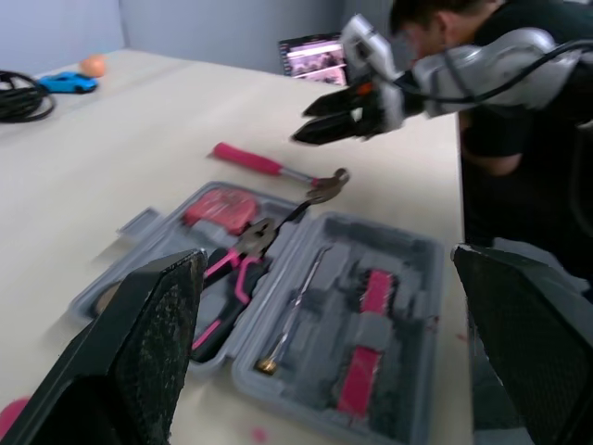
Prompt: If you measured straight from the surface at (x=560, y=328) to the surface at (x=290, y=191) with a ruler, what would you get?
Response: I get 359 millimetres.

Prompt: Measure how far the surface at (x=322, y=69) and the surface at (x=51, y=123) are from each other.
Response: Roughly 786 millimetres.

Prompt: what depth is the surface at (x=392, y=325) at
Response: Estimated at 259 millimetres.

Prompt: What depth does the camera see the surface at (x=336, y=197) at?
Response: Its depth is about 406 millimetres.

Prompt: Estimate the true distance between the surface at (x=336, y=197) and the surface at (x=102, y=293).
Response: That's roughly 248 millimetres.

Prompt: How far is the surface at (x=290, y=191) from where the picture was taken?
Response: About 412 millimetres from the camera.

